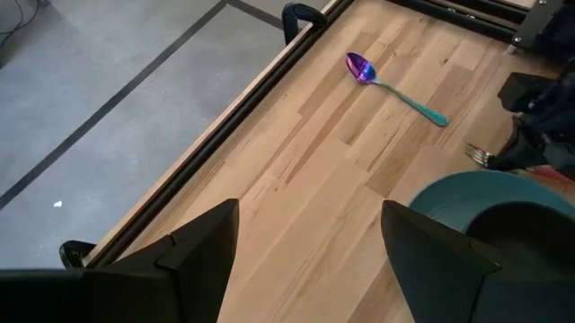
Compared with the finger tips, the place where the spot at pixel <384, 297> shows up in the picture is lower.
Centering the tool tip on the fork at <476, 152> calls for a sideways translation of 0.272 meters to the right.
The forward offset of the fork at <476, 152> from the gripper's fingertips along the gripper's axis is 0.322 meters.
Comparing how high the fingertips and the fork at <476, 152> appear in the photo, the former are lower.
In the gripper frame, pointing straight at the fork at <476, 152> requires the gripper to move down.
